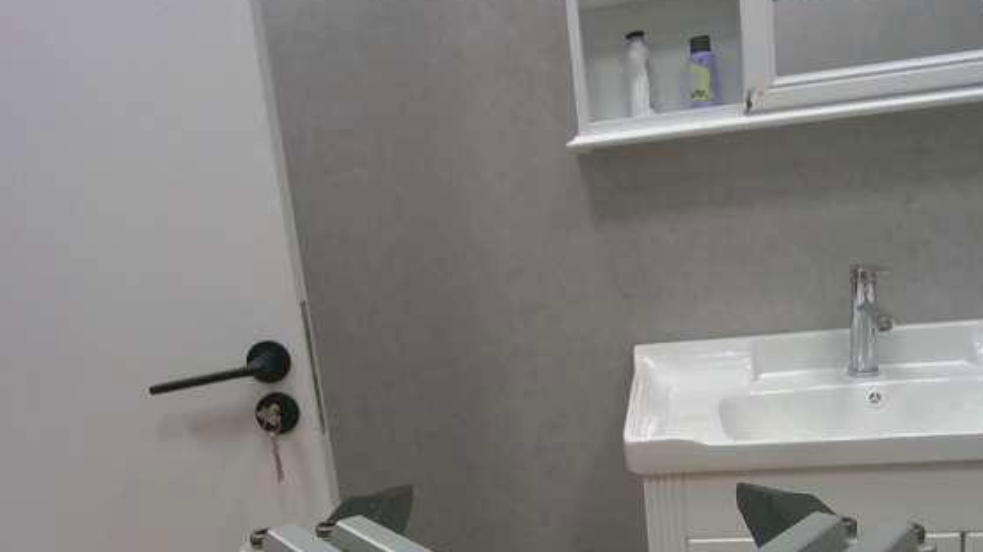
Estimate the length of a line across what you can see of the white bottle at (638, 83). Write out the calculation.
Physical size ≈ 14.0 cm
Edge pixels: (634, 32), (642, 114)
Apparent size = √((642 - 634)² + (114 - 32)²) = 82 px
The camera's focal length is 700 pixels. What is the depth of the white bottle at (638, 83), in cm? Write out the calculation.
Distance = focal length × physical size / apparent size = 700 × 14.0 / 82 = 119.5 cm
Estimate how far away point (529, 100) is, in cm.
126.4
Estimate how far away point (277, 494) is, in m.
0.946
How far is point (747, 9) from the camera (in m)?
1.079
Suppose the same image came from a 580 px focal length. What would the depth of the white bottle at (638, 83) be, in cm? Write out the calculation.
Distance = focal length × physical size / apparent size = 580 × 14.0 / 82 = 99.0 cm
